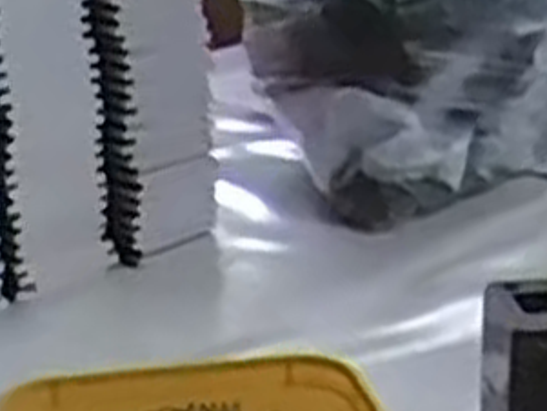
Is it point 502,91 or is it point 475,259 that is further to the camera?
point 502,91

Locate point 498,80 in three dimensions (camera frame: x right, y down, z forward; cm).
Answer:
(19.9, -11.0, 124.7)

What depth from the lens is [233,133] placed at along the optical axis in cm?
149.1

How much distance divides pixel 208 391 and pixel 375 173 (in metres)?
0.458

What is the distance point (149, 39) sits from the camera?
43.17 inches

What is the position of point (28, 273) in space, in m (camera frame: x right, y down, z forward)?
(-0.182, 0.051, 1.064)

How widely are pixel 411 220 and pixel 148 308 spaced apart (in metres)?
0.248

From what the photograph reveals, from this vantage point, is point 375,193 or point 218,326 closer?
point 218,326

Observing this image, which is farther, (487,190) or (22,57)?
(487,190)

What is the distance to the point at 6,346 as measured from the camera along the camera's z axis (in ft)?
3.443

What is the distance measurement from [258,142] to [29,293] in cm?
41.7

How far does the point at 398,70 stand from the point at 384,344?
30.3cm

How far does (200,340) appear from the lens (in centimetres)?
107.9

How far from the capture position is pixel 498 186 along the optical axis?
1.276m

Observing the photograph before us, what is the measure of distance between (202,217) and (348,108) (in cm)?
15.3

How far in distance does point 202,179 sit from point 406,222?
0.180 meters

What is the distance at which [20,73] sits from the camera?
103.6 cm

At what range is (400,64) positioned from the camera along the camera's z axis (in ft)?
3.993

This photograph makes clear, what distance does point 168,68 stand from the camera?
3.638 feet

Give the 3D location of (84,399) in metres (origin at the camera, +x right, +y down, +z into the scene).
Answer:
(-0.104, 0.107, 0.789)

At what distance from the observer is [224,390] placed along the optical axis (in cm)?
79.4
